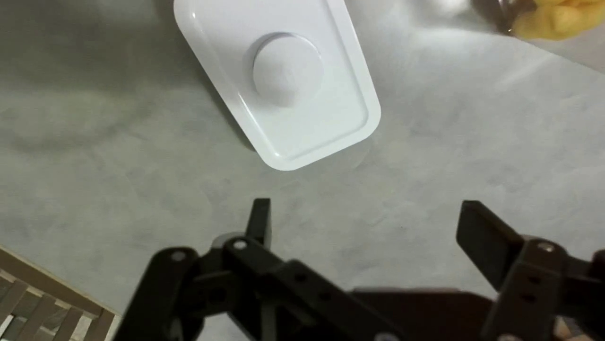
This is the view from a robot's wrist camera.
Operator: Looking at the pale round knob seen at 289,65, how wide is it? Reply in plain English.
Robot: I'd estimate 50 mm.
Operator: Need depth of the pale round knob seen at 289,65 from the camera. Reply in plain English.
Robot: Somewhere near 243 mm.
